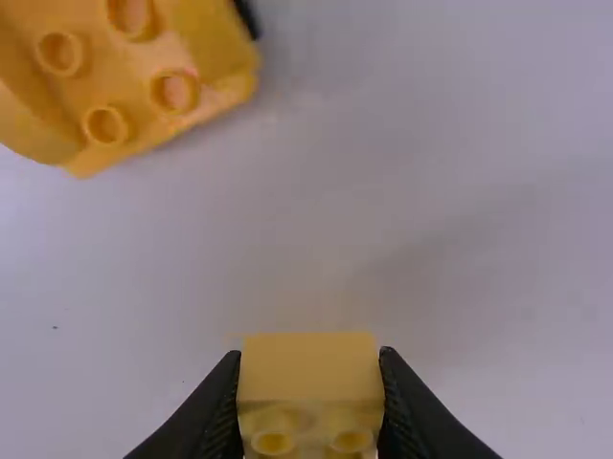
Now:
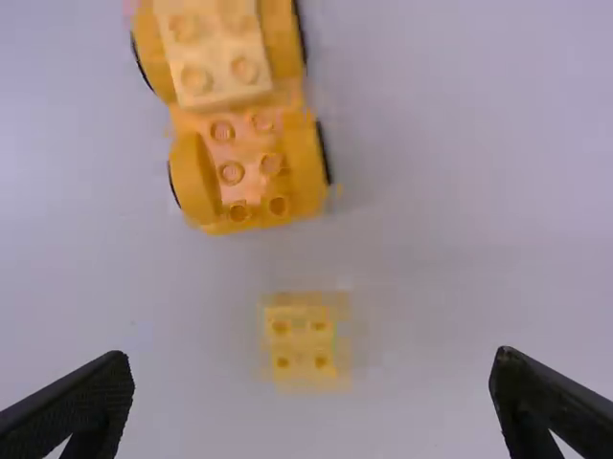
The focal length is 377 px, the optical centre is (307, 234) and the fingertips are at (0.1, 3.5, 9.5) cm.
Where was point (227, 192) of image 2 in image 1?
[74, 91]
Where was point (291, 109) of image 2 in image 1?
out of view
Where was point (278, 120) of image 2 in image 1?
out of view
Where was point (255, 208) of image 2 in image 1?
[130, 109]
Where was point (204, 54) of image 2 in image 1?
out of view
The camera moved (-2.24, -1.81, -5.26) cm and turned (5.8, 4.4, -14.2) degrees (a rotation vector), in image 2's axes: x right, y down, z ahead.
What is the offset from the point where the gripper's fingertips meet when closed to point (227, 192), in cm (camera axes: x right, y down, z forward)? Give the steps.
Match in image 1: (74, 91)
Lens distortion: small
With the camera's turn undone = (74, 91) rotated by (-5.8, -4.4, 14.2) degrees = (82, 71)
Shift in x = 82 - 227 = -145 px
Pixels from centre = 82 - 307 = -225 px
Depth = (focal length × move right - pixels from centre × move ahead) / shift = (377 × (-2.24) - (-225) × (-5.26)) / (-145) = (-844.48 - 1183.5) / (-145) = -2027.98 / (-145) = 14.0 cm
Right of the camera = (x - centre x) × depth / focal length = (227 - 307) × 14.0 / 377 = -3.0 cm
Down from the camera = (y - centre y) × depth / focal length = (192 - 234) × 14.0 / 377 = -1.6 cm
Offset = (right, down, depth) - fingertips = (-3.0, -1.6, 14.0) - (0.1, 3.5, 9.5) = (-3.1, -5.1, 4.5) cm
Would the fingertips close on that exact spot? no
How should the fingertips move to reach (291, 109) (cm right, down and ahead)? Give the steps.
Match in image 1: out of view, so can't triangulate
Depth by eye ≈ 12.8 cm
Right of the camera = (x - centre x) × depth / focal length = (291 - 307) × 12.8 / 377 = -0.5 cm
Down from the camera = (y - centre y) × depth / focal length = (109 - 234) × 12.8 / 377 = -4.2 cm
Offset = (right, down, depth) - fingertips = (-0.5, -4.2, 12.8) - (0.1, 3.5, 9.5) = (-0.6, -7.7, 3.3) cm
Would the fingertips close on that exact spot? no
